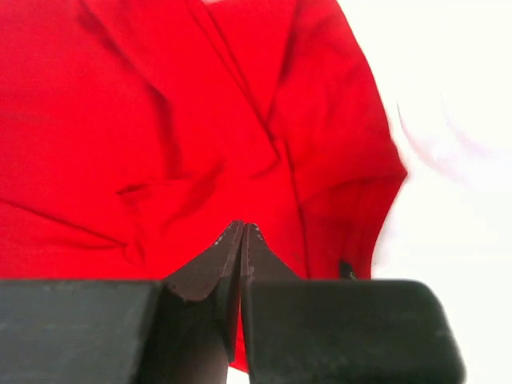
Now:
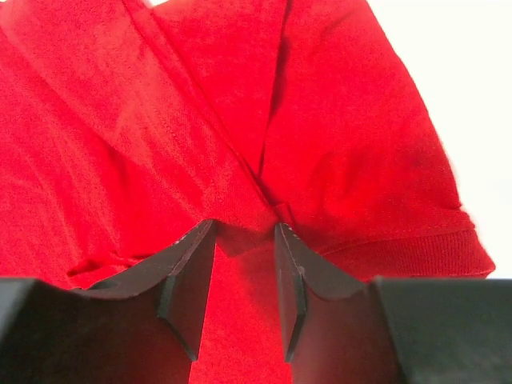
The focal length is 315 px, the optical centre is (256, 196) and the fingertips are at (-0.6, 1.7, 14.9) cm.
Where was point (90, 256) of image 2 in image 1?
[137, 178]
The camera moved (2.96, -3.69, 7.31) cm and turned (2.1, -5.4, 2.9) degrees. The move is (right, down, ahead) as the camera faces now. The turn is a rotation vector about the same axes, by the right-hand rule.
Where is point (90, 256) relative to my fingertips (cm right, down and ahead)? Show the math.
In image 1: (137, 178)
Lens distortion: small
Without the rotation = (137, 178) rotated by (-2.1, 5.4, -2.9) degrees = (170, 195)
Parallax in x = 170 - 90 = 80 px
Pixels from centre = 170 - 256 = -86 px
Depth = (focal length * move right - pixels from centre * move ahead) / parallax = (315 * 2.96 - (-86) * 7.31) / 80 = (932.4 - (-628.66)) / 80 = 1561.06 / 80 = 19.5 cm
Right of the camera = (x - centre x) * depth / focal length = (90 - 256) * 19.5 / 315 = -10.3 cm
Down from the camera = (y - centre y) * depth / focal length = (256 - 196) * 19.5 / 315 = 3.7 cm
From the fingertips = (right, down, depth) - fingertips = (-10.3, 3.7, 19.5) - (-0.6, 1.7, 14.9) = (-9.7, 2.0, 4.6) cm
Between the fingers? no
